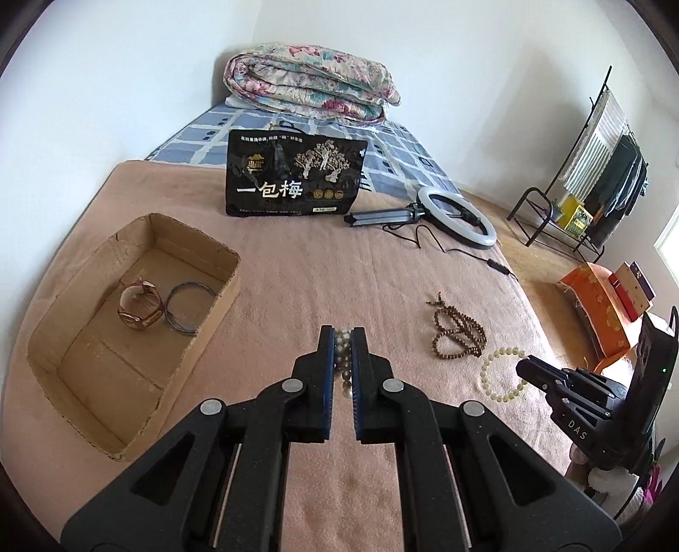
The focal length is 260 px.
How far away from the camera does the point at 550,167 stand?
5.345ft

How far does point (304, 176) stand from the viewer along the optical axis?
0.42 metres

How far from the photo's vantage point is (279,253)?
38.8 centimetres

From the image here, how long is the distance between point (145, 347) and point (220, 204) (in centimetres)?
28.6

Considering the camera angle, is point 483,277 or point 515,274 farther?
point 515,274

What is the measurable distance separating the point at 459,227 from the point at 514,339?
0.28m

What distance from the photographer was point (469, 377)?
0.32m

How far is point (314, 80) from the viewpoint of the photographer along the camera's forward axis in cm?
85.9

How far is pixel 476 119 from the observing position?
1.42m

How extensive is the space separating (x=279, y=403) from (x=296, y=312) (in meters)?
0.26

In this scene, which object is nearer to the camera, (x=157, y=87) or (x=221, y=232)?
(x=221, y=232)

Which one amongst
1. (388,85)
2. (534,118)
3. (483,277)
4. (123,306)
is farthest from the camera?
(534,118)

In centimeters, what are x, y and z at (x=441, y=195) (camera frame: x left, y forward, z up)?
(-30.2, 71.9, 21.6)

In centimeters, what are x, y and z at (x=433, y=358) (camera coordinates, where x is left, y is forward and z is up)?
(-12.9, 33.4, -12.6)

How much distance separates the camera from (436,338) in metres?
0.35

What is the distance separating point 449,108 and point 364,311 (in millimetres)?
1643

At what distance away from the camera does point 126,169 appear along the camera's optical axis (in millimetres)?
387

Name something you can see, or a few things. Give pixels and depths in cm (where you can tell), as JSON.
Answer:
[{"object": "thin bangle", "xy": [189, 308]}, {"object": "white pearl necklace", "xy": [344, 361]}, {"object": "watch", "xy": [140, 304], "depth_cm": 24.6}, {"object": "clothes rack", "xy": [594, 178]}, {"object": "box", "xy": [106, 370]}]
